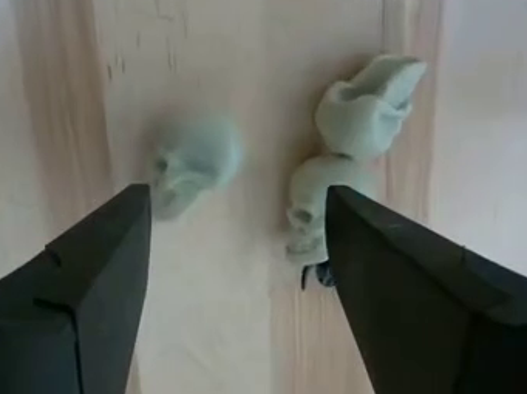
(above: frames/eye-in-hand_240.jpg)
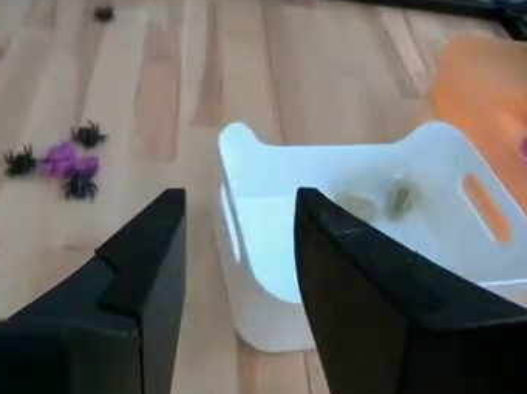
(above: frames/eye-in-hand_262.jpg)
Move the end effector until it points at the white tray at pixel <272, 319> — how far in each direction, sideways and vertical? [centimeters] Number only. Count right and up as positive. (2.8, -14.1)
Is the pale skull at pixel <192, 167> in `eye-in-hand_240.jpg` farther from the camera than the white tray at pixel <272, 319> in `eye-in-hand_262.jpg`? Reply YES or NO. NO
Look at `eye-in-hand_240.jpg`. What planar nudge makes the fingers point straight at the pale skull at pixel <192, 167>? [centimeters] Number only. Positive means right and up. (-1.3, 0.1)
